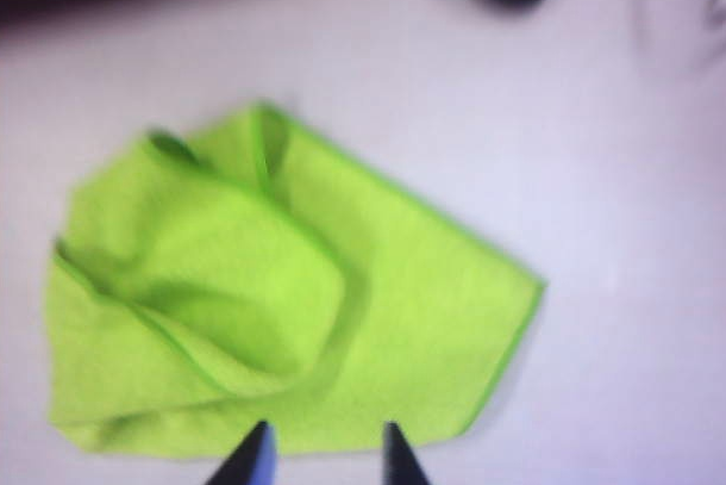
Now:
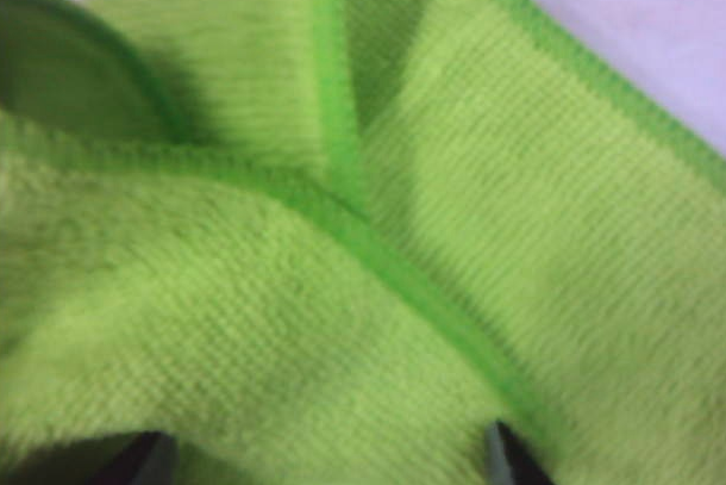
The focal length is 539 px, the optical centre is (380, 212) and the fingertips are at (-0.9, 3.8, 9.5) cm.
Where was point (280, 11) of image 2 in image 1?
[241, 140]
